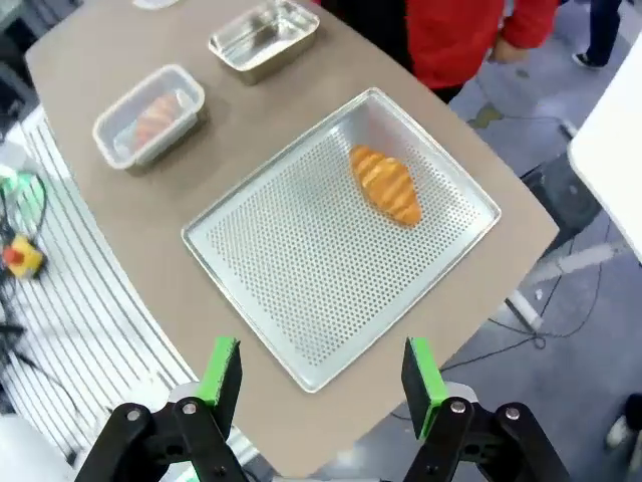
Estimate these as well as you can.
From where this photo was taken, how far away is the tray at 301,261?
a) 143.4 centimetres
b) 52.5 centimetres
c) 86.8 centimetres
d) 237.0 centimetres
b
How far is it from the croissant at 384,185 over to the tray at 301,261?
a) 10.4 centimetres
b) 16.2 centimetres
b
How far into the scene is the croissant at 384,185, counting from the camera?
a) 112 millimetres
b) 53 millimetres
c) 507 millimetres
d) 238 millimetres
c
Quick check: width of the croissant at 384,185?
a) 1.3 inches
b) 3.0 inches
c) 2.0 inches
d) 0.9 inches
b
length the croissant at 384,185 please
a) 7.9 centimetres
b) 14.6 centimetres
b
